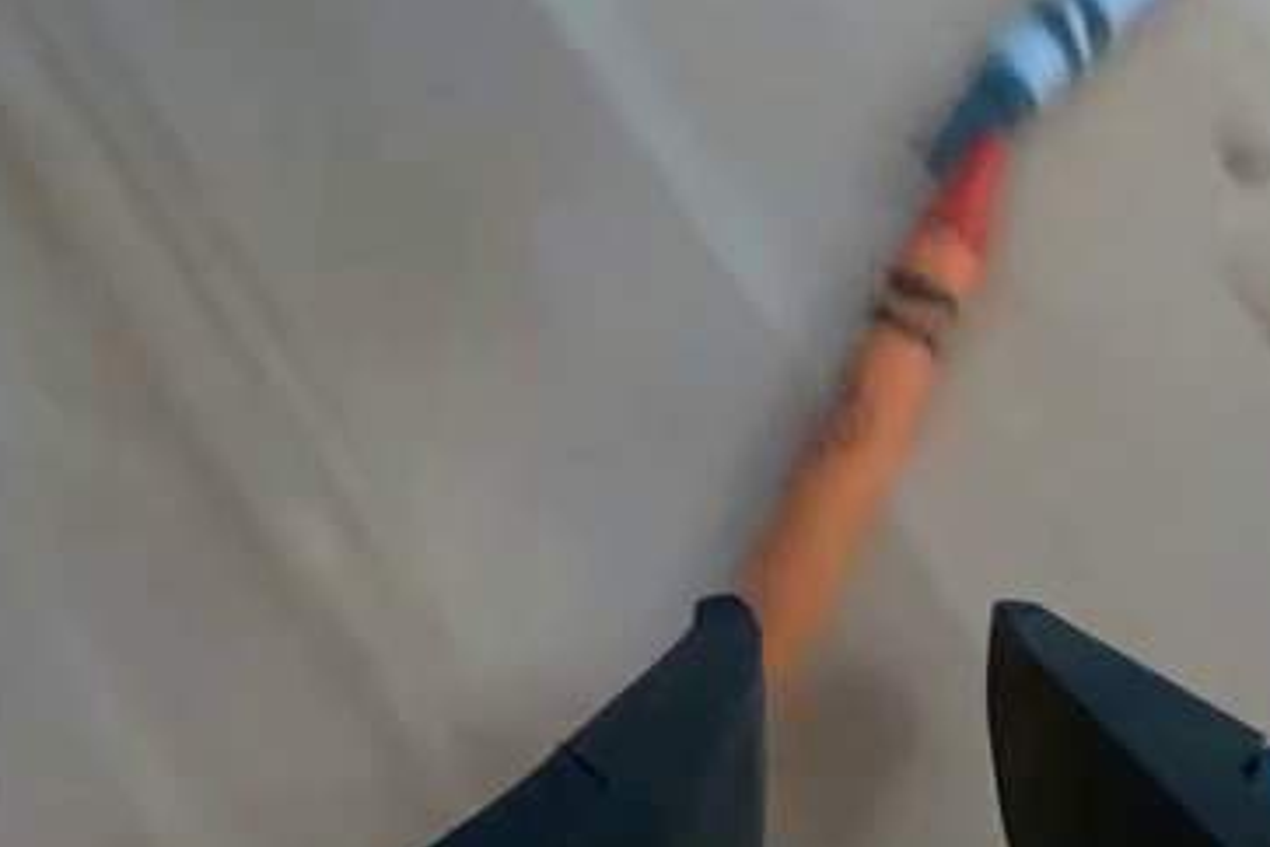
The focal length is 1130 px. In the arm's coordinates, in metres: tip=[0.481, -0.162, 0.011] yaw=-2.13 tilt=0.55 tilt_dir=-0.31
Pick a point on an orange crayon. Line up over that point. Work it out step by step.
Orange crayon: at (806, 554)
Spot straight below the gripper: (902, 649)
Error right in the image ≈ -0.009 m
Error up in the image ≈ 0.009 m
Image right, in the arm's axes = (cos(yaw), sin(yaw)) = (cos(-2.13), sin(-2.13)) = (-0.531, -0.848)
Image up, in the arm's axes = (-sin(yaw), cos(yaw)) = (0.848, -0.531)
Move = error right × image right + error up × image up = -0.009 × (-0.531, -0.848) + 0.009 × (0.848, -0.531) = (0.012, 0.003) m
New position = tip + move = (0.481, -0.162) + (0.012, 0.003) = (0.493, -0.159) m
Distance to move = √(0.012² + 0.003²) = 0.012 m
Lined up before moving (within 0.02 m)? 0.012 < 0.02, so yes
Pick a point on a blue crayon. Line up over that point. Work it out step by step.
Blue crayon: at (1061, 33)
Spot straight below the gripper: (902, 649)
Error right in the image ≈ 0.019 m
Error up in the image ≈ 0.066 m
Image right, in the arm's axes = (cos(yaw), sin(yaw)) = (cos(-2.13), sin(-2.13)) = (-0.531, -0.848)
Image up, in the arm's axes = (-sin(yaw), cos(yaw)) = (0.848, -0.531)
Move = error right × image right + error up × image up = 0.019 × (-0.531, -0.848) + 0.066 × (0.848, -0.531) = (0.046, -0.051) m
New position = tip + move = (0.481, -0.162) + (0.046, -0.051) = (0.527, -0.213) m
Distance to move = √(0.046² + (-0.051)²) = 0.069 m
Lined up before moving (within 0.02 m)? 0.069 ≥ 0.02, so no
